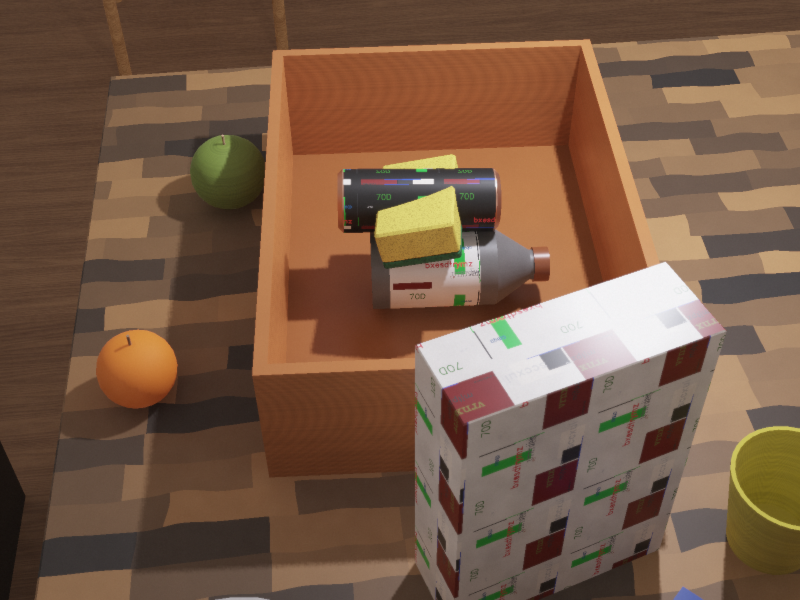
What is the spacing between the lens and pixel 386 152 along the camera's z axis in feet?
3.570

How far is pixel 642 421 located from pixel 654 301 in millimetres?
72

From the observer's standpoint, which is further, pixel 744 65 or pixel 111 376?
pixel 744 65

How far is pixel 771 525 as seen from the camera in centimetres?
70.0

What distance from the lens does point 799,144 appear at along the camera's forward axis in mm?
1096

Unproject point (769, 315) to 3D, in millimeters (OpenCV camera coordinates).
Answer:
(320, 13, 930)

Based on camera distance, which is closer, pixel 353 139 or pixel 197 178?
pixel 197 178

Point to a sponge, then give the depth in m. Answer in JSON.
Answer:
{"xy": [421, 224], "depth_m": 0.844}

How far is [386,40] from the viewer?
8.805 ft

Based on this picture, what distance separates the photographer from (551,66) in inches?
40.36

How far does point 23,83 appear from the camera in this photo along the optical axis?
256.7cm

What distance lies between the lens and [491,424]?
0.569m

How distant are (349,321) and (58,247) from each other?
1402 millimetres

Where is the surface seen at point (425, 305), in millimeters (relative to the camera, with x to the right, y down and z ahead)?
(22, 5, 912)

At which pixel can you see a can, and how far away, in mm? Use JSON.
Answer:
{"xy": [414, 186], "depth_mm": 872}

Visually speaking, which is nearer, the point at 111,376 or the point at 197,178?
the point at 111,376

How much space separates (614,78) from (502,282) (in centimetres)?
39.4

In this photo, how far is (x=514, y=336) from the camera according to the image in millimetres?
601

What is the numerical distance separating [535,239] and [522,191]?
0.069 metres
